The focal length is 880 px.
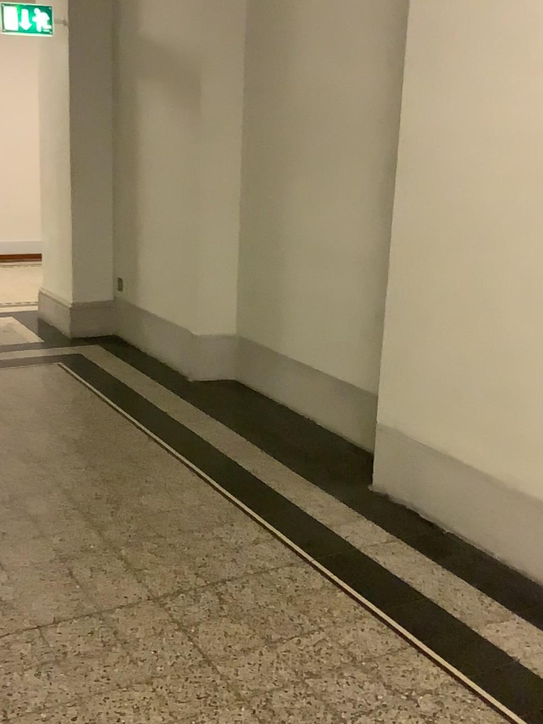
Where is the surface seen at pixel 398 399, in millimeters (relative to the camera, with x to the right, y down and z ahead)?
(563, 163, 3945)

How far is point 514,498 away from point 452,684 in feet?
2.98

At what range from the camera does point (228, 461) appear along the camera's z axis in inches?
165

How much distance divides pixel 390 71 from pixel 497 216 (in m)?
1.21

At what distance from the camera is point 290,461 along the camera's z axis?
13.9 ft

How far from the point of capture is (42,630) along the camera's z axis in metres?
2.74

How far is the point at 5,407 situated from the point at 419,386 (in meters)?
2.31

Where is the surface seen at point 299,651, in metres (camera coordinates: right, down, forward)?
(0.08, 0.88, 2.73)

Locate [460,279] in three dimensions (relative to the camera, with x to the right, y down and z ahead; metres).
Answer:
(0.74, -0.33, 3.46)

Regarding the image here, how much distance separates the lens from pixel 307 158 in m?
4.75

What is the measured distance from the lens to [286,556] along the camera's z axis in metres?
3.33

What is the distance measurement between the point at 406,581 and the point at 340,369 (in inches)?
64.9

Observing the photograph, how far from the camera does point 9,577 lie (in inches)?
120

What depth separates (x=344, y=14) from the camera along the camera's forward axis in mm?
4292

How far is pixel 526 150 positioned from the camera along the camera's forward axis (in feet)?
10.1

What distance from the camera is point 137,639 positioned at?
2.74m
